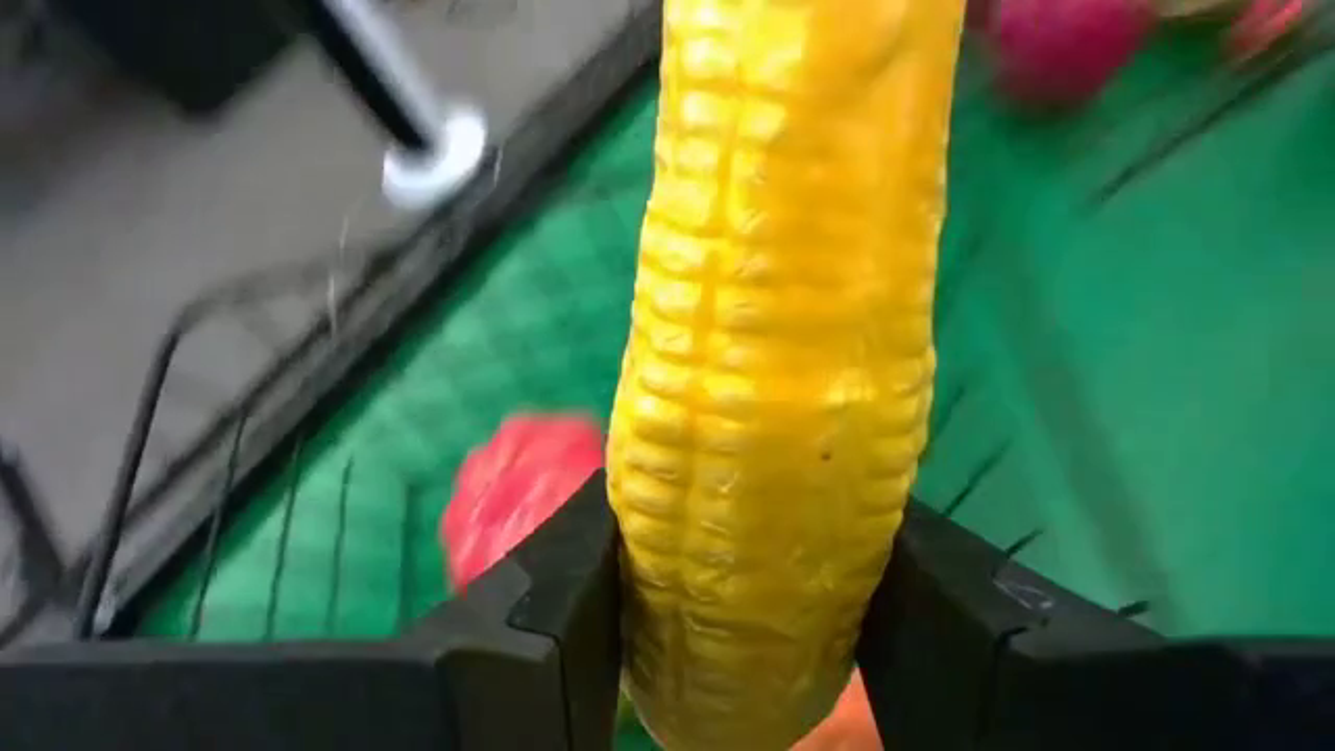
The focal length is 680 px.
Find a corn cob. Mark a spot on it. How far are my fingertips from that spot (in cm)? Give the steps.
Where the fingertips would meet: pixel (736, 500), depth ≈ 11.0 cm
Corn cob: pixel (783, 332), depth ≈ 7.0 cm
Forward = object depth - fingertip depth = 7.0 - 11.0 = -4.0 cm
Right of the fingertips ≈ 0.1 cm
Down from the fingertips ≈ -2.4 cm
Total distance = sqrt(forward^2 + right^2 + down^2) = sqrt((-4.0)^2 + 0.1^2 + (-2.4)^2) = 4.7 cm
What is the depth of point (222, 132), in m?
2.25
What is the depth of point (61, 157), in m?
2.44
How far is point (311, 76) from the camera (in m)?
2.27
